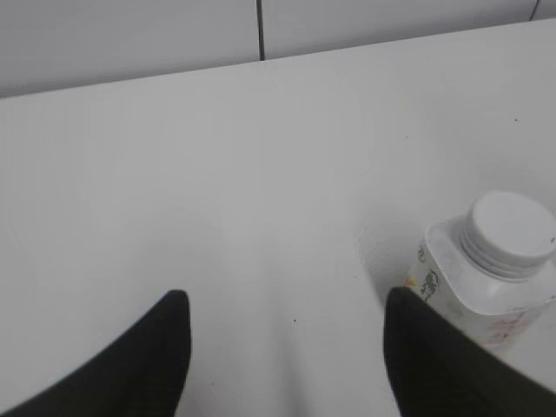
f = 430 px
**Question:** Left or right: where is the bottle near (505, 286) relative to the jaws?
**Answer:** With respect to the fingers, the bottle near (505, 286) is located on the right.

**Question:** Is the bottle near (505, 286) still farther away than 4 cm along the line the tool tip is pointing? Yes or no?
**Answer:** yes

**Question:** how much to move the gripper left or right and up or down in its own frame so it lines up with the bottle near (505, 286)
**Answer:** Aligning the claw with the bottle near (505, 286) in the end effector's frame takes 9.2 cm to the right and 2.5 cm down.

